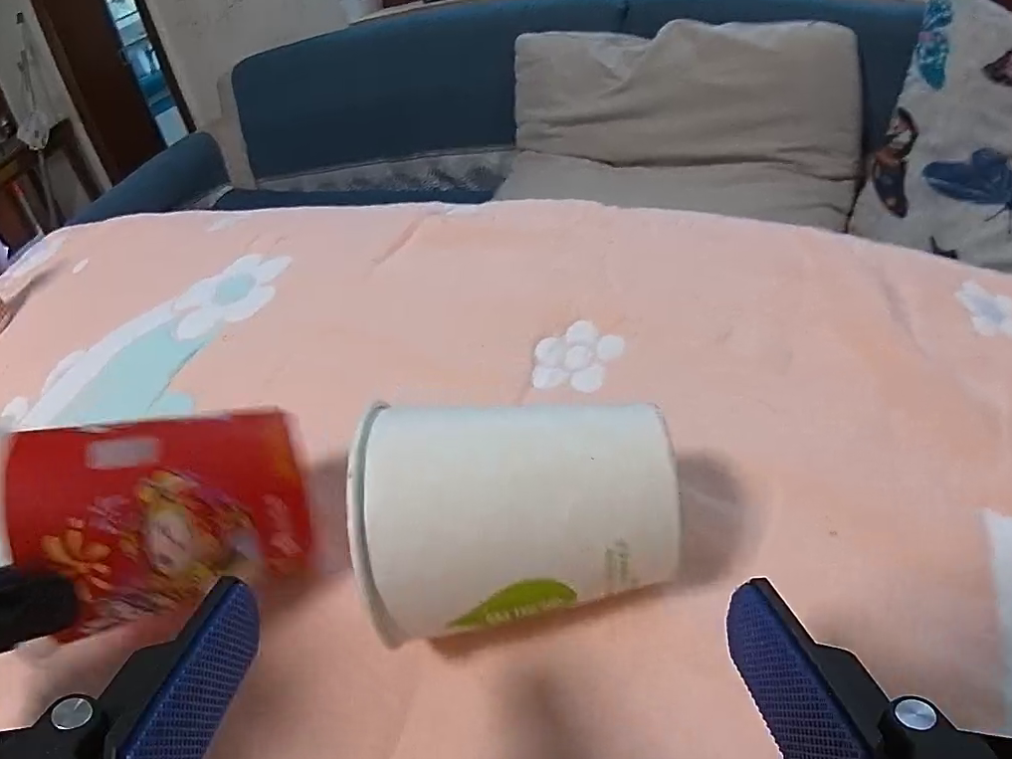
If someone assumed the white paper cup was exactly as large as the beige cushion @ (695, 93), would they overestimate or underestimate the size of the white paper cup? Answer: Overestimate
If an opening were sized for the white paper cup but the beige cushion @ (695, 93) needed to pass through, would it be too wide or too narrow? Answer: Too narrow
